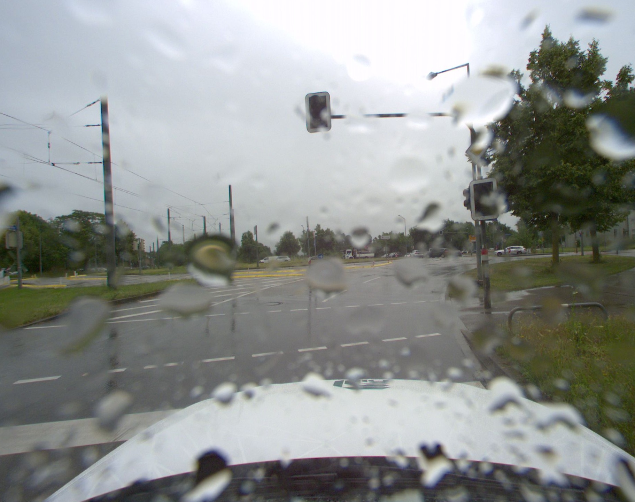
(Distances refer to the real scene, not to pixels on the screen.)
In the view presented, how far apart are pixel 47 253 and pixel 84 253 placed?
719 centimetres

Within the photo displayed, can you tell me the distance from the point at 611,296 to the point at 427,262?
78.1ft

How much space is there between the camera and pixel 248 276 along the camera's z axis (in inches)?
886

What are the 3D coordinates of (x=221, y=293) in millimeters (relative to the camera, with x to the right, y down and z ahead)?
(-3568, 1624, 13517)

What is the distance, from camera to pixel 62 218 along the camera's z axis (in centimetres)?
7812

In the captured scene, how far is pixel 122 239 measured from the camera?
77166mm

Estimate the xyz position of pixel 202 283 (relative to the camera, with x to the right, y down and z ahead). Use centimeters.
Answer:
(-536, 153, 1696)

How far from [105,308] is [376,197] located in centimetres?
3823

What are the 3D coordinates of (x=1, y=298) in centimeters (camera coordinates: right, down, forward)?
(-1428, 213, 1735)

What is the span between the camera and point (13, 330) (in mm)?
8233

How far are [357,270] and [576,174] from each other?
1522 cm

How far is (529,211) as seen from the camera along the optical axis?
21284mm

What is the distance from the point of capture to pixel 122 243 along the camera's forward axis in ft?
257

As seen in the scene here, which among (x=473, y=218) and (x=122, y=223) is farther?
(x=122, y=223)

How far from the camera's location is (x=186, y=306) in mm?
10371

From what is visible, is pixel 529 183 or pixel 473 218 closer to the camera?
pixel 473 218

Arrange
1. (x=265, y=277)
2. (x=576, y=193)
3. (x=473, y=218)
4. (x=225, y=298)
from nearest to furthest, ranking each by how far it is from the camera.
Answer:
1. (x=473, y=218)
2. (x=225, y=298)
3. (x=576, y=193)
4. (x=265, y=277)

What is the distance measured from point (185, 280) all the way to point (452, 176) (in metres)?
14.7

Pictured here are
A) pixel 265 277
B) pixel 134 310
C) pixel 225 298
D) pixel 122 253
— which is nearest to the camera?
pixel 134 310

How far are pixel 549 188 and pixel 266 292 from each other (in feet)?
42.6

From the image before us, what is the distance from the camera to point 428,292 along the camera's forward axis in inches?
458

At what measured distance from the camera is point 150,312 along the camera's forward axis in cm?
961
